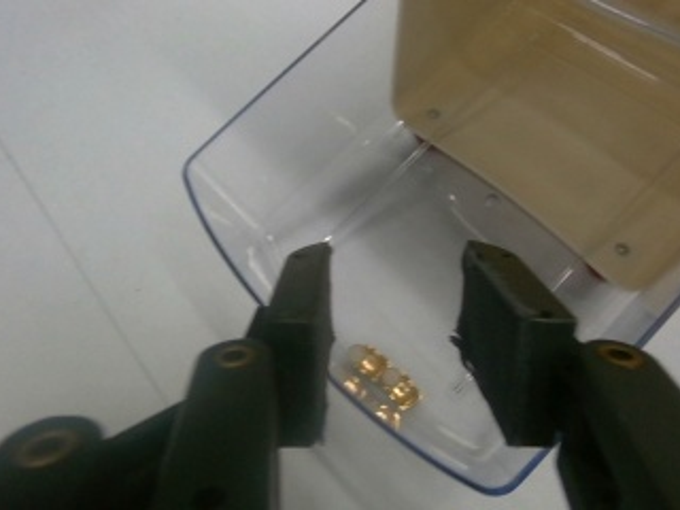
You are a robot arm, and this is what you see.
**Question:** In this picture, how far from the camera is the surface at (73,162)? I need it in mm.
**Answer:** Depth: 221 mm.

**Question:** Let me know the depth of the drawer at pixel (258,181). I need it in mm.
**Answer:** Estimated at 206 mm.

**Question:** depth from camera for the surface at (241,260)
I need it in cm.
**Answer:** 19.1 cm from the camera.

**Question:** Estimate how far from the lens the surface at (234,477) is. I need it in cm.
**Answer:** Roughly 4.9 cm from the viewpoint.

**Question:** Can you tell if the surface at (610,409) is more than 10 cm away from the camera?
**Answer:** Nope

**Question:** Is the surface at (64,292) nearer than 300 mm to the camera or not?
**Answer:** Yep

